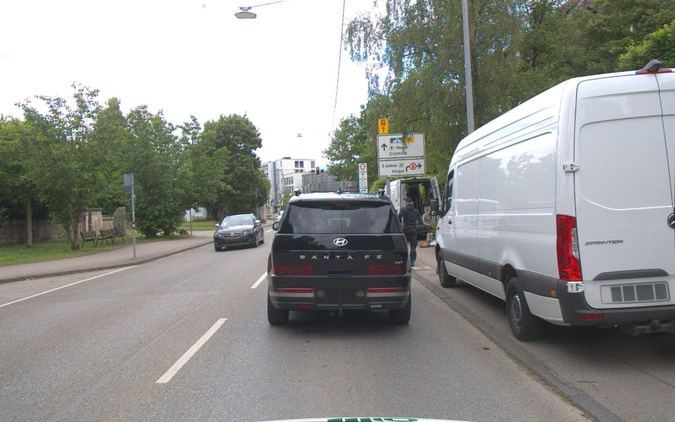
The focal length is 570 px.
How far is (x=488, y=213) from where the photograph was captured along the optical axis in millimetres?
7603

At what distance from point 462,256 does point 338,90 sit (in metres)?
15.9

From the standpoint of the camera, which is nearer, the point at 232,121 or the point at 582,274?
the point at 582,274

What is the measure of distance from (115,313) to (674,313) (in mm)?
7547

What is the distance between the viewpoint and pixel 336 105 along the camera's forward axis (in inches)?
1066

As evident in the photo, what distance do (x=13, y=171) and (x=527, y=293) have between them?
26.1m

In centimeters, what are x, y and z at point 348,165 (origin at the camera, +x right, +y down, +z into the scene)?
(58, -447, 6296)

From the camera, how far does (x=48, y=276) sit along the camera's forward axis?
52.3 ft

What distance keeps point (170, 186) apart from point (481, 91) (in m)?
20.3

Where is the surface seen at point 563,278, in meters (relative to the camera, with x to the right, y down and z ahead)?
(2.01, 0.62, 5.19)

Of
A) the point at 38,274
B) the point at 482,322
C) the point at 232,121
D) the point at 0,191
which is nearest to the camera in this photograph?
the point at 482,322

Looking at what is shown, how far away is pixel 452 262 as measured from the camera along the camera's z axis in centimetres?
991

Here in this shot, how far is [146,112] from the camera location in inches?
1261

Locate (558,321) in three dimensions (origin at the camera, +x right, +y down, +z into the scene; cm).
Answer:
(217, 110, 574)

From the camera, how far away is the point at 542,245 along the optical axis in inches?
223

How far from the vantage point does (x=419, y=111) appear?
2316 centimetres

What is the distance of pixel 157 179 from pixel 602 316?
3104 cm

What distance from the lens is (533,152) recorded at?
6.03 m

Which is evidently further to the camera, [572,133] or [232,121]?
[232,121]

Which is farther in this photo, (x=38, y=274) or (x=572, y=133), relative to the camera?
(x=38, y=274)

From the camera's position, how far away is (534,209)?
5.92 m

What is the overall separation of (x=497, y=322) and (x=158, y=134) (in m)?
29.5

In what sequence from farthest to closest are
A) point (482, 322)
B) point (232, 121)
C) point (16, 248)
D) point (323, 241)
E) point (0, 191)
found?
point (232, 121), point (0, 191), point (16, 248), point (482, 322), point (323, 241)
